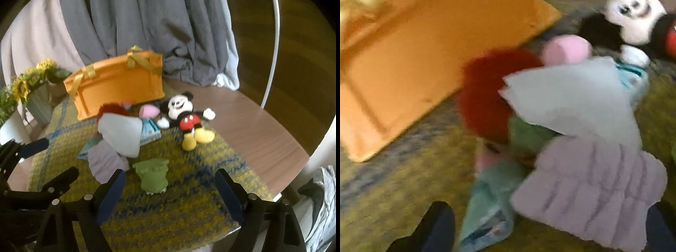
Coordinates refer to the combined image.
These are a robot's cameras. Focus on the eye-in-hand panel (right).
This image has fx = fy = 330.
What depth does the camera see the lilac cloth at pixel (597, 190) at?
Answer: The depth is 166 millimeters.
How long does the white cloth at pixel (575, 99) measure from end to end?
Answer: 89 millimeters.
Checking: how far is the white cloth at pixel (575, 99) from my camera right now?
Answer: 201 millimeters, roughly.
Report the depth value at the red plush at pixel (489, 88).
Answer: Maybe 219 millimeters.
